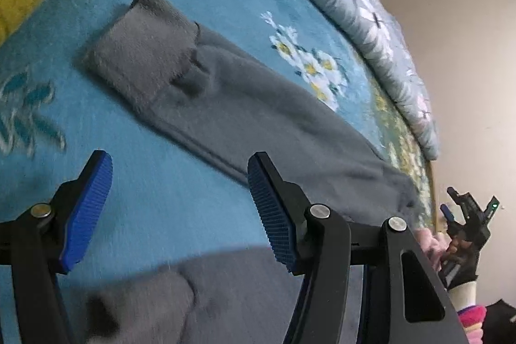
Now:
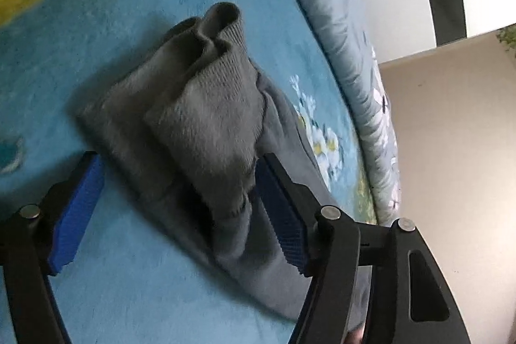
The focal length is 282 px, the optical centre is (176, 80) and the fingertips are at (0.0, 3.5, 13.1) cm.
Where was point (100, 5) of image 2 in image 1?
out of view
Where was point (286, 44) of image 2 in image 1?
out of view
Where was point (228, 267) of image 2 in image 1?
[234, 163]
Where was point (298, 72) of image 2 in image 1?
[270, 9]
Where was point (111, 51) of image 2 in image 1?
[96, 22]
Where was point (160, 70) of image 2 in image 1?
[127, 22]
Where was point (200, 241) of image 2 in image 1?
[196, 140]
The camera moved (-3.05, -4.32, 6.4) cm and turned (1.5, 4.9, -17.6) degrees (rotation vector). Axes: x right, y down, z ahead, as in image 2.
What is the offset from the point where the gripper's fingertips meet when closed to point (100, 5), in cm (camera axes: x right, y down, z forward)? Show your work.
Match in image 1: out of view, so can't triangulate
Estimated depth ~ 14.0 cm
Right of the camera ~ -4.0 cm
Down from the camera ~ -3.9 cm
From the fingertips = (right, down, depth) - fingertips = (-4.0, -3.9, 14.0) - (0.0, 3.5, 13.1) = (-4.0, -7.4, 0.9) cm
Would the fingertips close on that exact spot? no
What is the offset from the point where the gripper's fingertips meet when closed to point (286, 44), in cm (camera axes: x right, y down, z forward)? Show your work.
Match in image 1: out of view, so can't triangulate
Estimated depth ~ 33.1 cm
Right of the camera ~ 13.7 cm
Down from the camera ~ -4.5 cm
From the fingertips = (right, down, depth) - fingertips = (13.7, -4.5, 33.1) - (0.0, 3.5, 13.1) = (13.7, -8.0, 20.0) cm
Would the fingertips close on that exact spot? no
